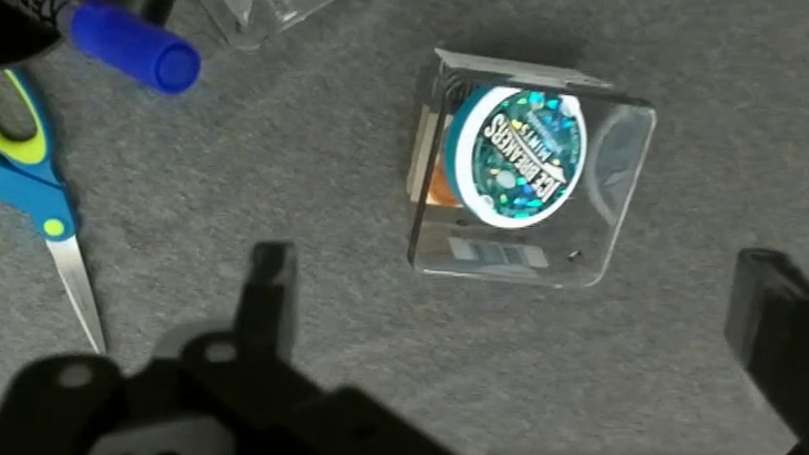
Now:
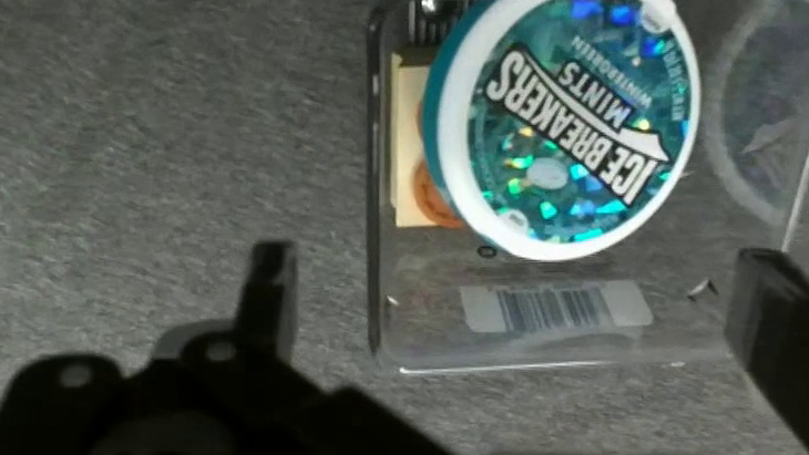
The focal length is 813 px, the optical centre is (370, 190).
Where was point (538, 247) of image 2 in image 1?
[496, 218]
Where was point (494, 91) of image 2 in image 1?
[487, 132]
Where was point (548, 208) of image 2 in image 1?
[503, 198]
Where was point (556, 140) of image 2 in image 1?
[513, 162]
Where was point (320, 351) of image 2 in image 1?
[340, 280]
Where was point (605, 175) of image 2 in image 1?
[534, 185]
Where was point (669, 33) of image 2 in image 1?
[574, 117]
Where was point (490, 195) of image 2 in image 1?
[477, 185]
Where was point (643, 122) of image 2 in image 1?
[556, 160]
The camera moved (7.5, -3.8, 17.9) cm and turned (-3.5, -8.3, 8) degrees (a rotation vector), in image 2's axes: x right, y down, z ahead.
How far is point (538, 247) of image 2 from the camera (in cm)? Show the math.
Same point in image 1: (496, 218)
Lens distortion: small
With the camera's turn undone = (496, 218) rotated by (3.5, 8.3, -8) degrees = (619, 142)
Shift in y = 142 − 247 = -105 px
Pixels from centre = 142 − 190 = -48 px
Depth = (focal length × move down − pixels from centre × move ahead) / shift = (813 × (-3.8) − (-48) × 17.9) / (-105) = (-3089.4 − (-859.2)) / (-105) = -2230.2 / (-105) = 21.2 cm
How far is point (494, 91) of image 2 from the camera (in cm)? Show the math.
Same point in image 1: (487, 132)
Lens distortion: small
With the camera's turn undone = (487, 132) rotated by (3.5, 8.3, -8) degrees = (598, 54)
Shift in x = 598 − 494 = 104 px
Pixels from centre = 598 − 370 = 228 px
Depth = (focal length × move right − pixels from centre × move ahead) / shift = (813 × 7.5 − 228 × 17.9) / 104 = (6097.5 − 4081.2) / 104 = 2016.3 / 104 = 19.4 cm
